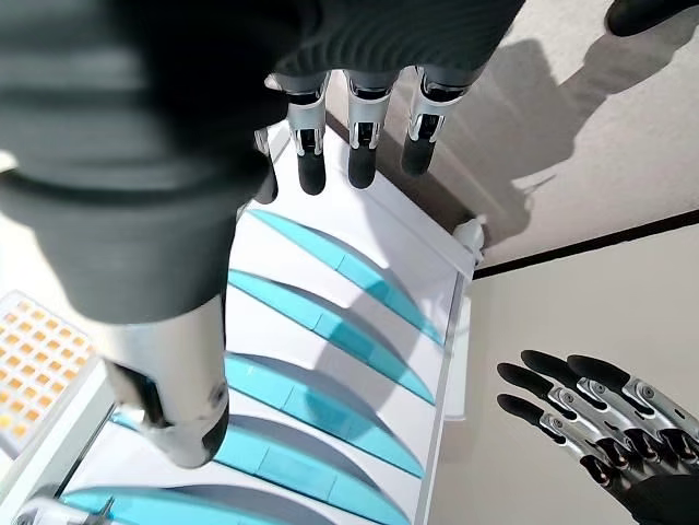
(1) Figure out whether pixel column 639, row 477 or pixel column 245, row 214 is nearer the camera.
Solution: Pixel column 639, row 477
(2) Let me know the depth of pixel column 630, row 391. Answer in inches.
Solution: 7.4 inches
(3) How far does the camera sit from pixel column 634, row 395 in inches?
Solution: 7.4 inches
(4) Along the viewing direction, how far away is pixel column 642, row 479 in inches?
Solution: 7.2 inches
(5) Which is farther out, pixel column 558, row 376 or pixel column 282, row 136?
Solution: Pixel column 282, row 136
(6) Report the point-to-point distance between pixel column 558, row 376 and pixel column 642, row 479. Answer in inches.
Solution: 2.5 inches
